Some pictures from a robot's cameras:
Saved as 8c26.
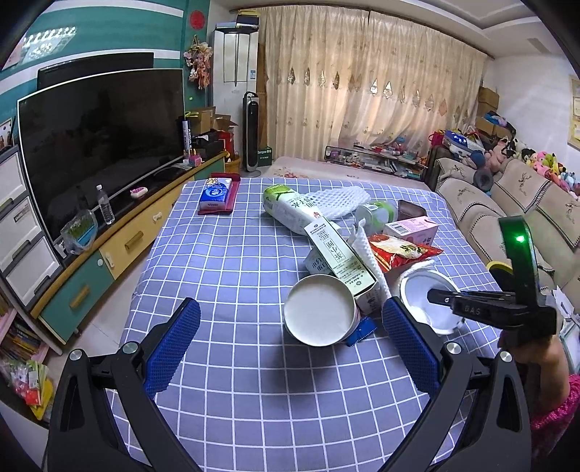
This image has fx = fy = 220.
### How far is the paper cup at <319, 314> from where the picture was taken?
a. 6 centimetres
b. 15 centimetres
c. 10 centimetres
b. 15 centimetres

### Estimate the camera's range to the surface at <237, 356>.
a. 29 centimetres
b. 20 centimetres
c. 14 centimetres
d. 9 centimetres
b. 20 centimetres

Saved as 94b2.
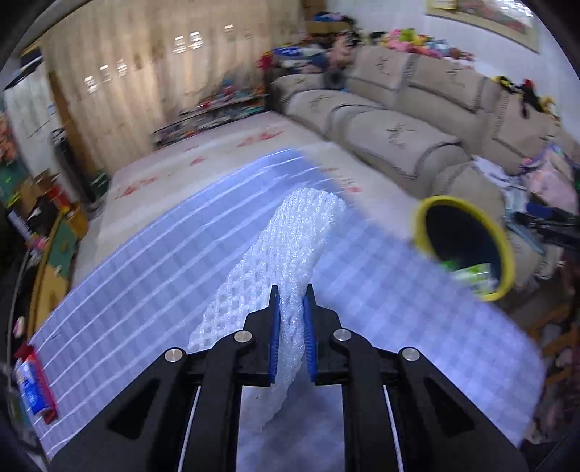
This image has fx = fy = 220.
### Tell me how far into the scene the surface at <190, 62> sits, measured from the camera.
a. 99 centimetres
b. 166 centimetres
b. 166 centimetres

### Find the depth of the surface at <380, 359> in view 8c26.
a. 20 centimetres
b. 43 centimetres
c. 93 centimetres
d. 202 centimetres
a. 20 centimetres

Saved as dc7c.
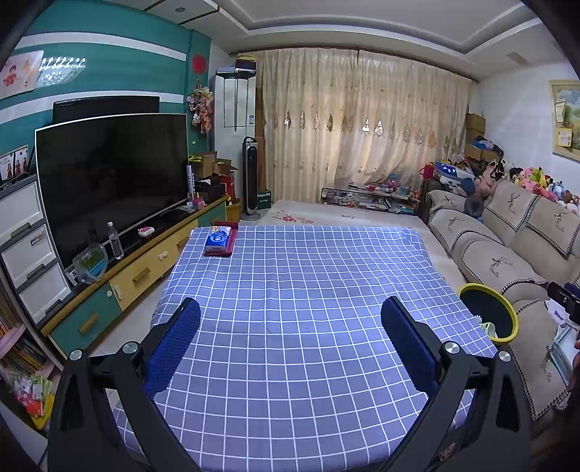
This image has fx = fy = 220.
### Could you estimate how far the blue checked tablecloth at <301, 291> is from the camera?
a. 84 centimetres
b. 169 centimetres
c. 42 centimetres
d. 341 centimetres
c. 42 centimetres

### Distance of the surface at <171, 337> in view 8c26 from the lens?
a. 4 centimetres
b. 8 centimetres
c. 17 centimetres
b. 8 centimetres

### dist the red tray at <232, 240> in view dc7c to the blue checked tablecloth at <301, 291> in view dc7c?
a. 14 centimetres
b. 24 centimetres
b. 24 centimetres

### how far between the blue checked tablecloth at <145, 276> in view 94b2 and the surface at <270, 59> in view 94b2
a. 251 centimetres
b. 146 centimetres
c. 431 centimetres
a. 251 centimetres

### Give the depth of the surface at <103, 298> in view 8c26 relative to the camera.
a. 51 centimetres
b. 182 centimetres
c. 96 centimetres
c. 96 centimetres

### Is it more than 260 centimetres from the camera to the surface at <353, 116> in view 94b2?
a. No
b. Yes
a. No

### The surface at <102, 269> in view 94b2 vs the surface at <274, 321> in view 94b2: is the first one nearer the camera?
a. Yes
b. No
b. No

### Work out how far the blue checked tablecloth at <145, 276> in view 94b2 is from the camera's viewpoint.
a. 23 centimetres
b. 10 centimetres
a. 23 centimetres

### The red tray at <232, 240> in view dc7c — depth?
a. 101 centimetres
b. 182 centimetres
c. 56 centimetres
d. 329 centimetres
c. 56 centimetres

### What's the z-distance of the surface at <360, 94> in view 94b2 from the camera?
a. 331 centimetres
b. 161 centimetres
b. 161 centimetres

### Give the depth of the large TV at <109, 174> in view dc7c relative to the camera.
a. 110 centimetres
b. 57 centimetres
a. 110 centimetres

